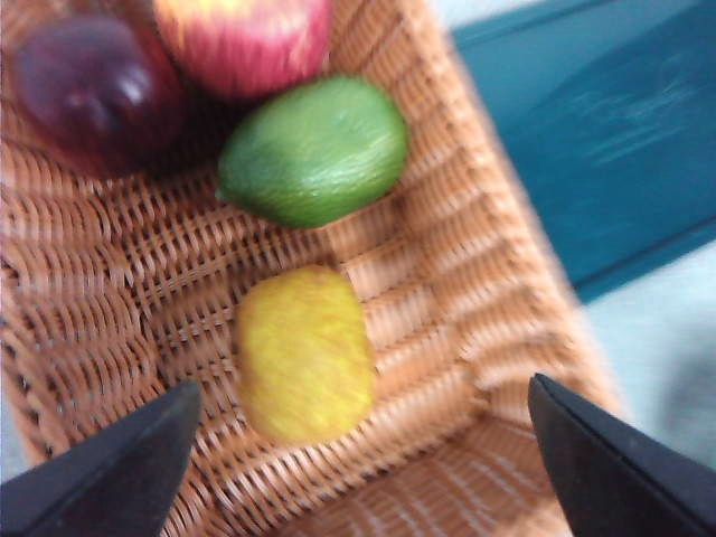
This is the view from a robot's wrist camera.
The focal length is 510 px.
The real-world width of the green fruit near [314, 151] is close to 54mm.
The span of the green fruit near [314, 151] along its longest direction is 81mm.
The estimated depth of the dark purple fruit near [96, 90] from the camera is 182mm.
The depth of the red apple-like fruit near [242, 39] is 189mm.
